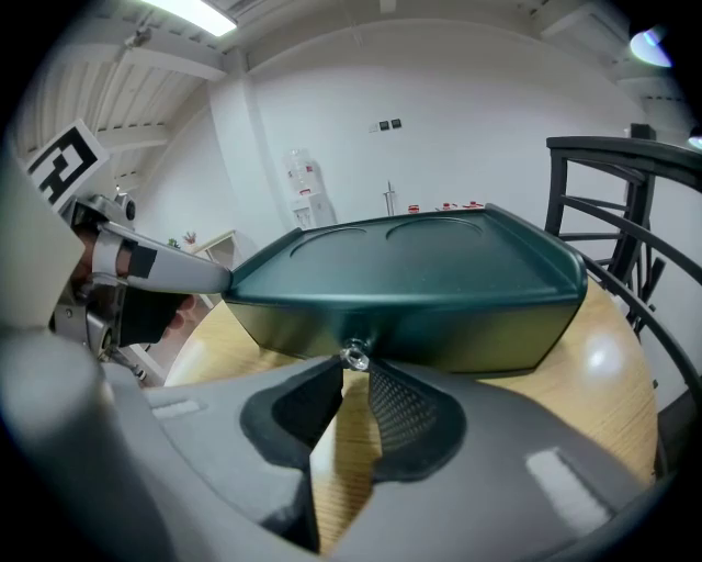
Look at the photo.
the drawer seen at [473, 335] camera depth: 80 millimeters
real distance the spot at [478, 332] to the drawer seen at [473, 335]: 4 millimeters
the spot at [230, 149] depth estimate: 1171 millimeters
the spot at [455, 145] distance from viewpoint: 1120 millimeters
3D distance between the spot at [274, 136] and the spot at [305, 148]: 445 millimeters
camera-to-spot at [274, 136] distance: 1240 millimeters
